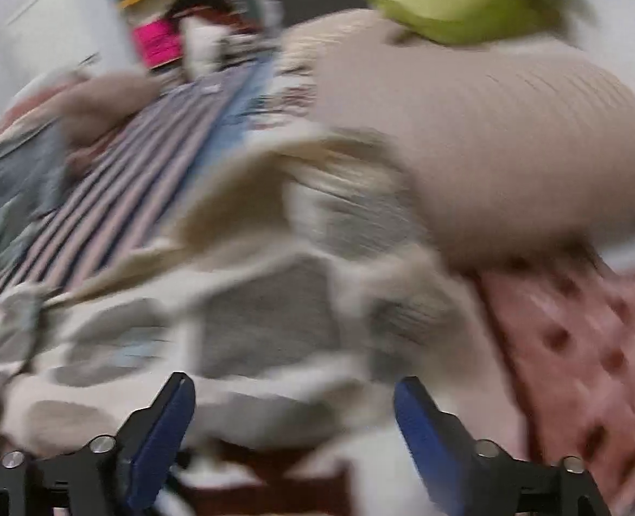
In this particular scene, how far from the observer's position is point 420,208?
0.18 metres

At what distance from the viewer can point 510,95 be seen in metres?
0.18

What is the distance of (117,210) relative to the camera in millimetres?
434

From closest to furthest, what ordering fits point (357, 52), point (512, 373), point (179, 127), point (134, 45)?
point (512, 373), point (357, 52), point (179, 127), point (134, 45)

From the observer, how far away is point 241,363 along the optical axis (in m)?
0.17

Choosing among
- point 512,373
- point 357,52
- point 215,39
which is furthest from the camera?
point 215,39

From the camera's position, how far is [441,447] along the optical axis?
0.238 ft

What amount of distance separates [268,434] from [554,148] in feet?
0.76

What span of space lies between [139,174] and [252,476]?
0.54 meters

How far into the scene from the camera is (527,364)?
0.486 ft

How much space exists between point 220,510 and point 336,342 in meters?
0.11

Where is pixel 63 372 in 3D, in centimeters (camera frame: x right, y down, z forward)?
(-19.9, 8.6, 19.5)

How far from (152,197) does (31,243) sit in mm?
305

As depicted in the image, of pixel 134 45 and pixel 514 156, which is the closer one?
pixel 514 156

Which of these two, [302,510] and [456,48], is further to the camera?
[456,48]

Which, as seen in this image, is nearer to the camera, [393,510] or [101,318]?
[393,510]

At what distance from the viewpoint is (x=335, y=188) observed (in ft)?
0.59

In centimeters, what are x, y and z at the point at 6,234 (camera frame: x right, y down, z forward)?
(-59.8, -6.8, 43.7)

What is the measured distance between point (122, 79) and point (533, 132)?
1.21m

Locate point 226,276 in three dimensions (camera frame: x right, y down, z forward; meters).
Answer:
(-0.059, 0.011, 0.210)

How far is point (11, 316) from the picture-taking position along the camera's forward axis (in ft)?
0.79

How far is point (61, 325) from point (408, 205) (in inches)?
12.60

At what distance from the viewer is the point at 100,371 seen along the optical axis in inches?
7.65
